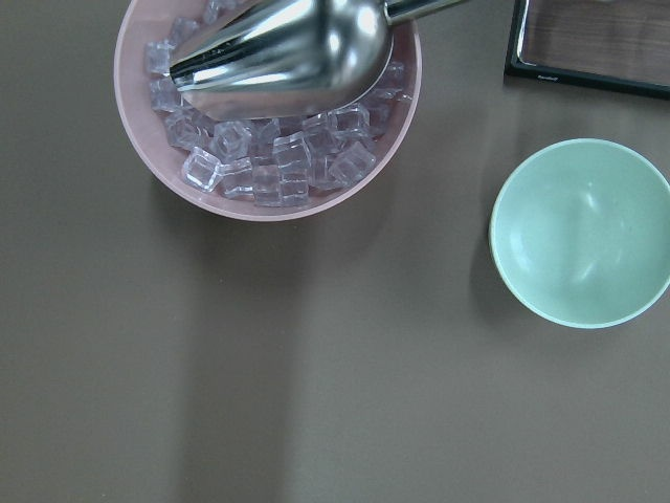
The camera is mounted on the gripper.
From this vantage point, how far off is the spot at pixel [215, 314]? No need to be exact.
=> I'd say 41 cm.
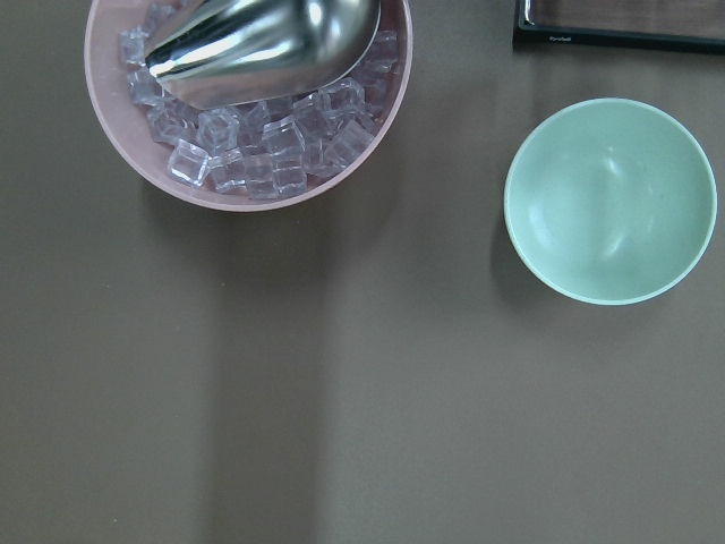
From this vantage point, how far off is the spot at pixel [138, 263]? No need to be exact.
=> I'd say 42 cm.
